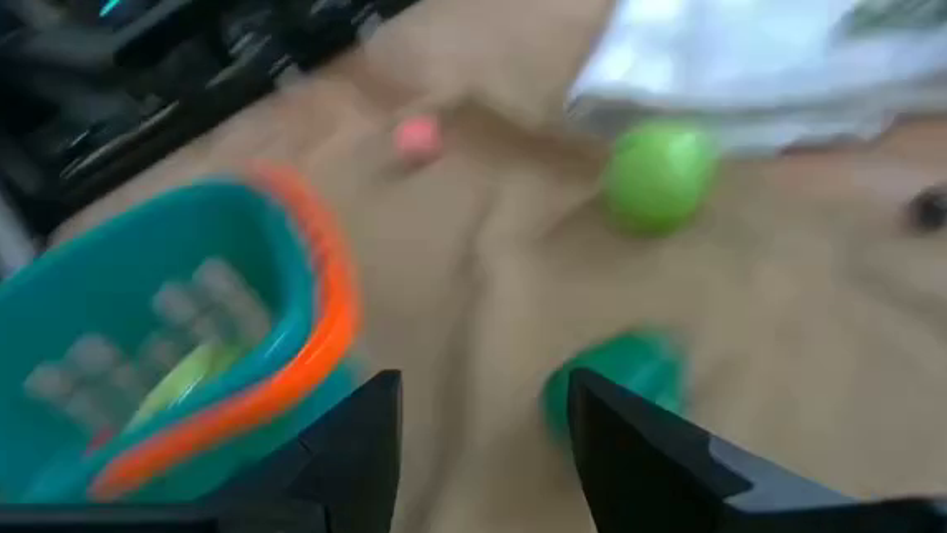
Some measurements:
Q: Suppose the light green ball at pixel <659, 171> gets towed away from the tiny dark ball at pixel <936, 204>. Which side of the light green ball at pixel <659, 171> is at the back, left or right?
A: right
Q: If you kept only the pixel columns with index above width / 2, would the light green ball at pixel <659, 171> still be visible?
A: yes
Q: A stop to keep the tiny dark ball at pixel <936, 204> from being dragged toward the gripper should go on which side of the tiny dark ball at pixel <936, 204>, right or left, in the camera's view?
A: left
